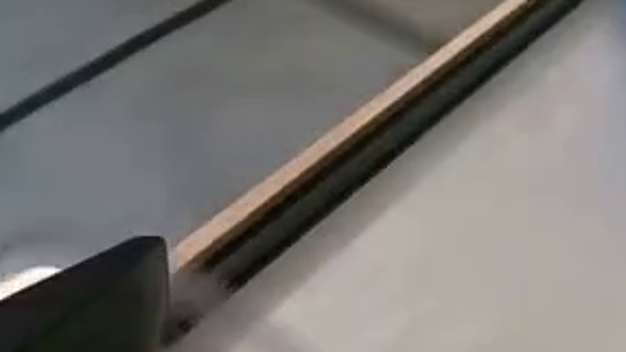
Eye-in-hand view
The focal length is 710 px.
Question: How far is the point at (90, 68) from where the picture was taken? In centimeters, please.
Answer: 193.9

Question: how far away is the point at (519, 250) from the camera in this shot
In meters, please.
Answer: 0.343

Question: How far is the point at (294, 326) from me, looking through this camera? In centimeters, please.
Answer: 32.7

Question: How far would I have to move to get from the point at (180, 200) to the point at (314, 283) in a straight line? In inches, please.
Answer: 50.3

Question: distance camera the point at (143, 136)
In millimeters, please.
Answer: 1738

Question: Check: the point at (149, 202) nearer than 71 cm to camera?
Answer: No

